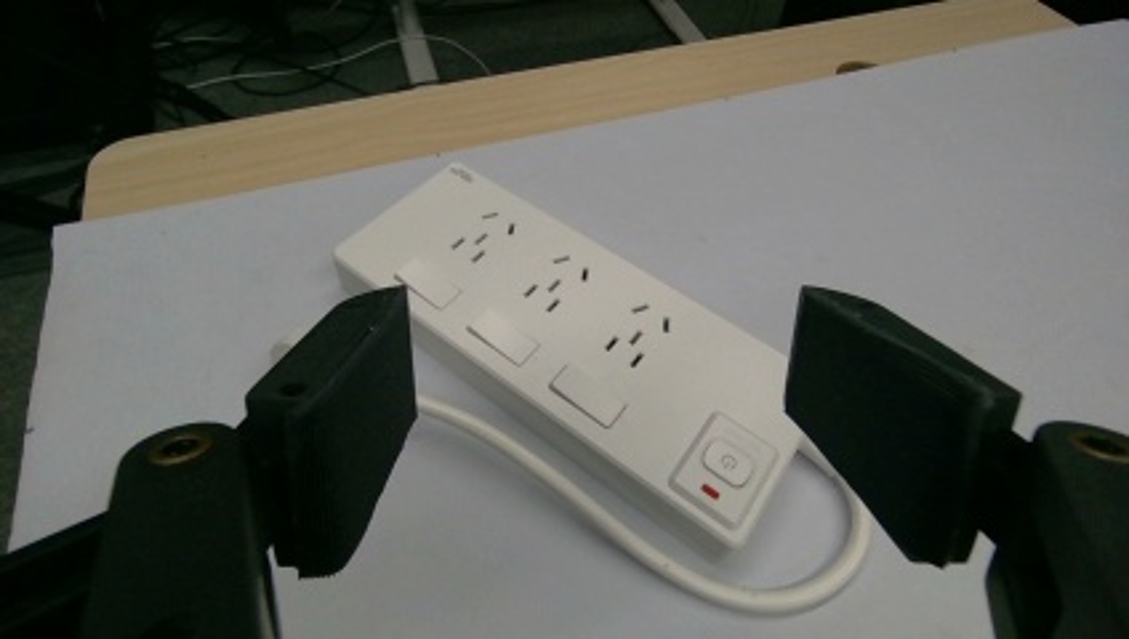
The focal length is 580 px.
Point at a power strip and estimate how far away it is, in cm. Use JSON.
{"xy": [645, 382], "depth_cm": 23.4}
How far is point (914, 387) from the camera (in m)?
0.079
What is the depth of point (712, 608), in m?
0.209
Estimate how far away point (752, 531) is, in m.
0.204
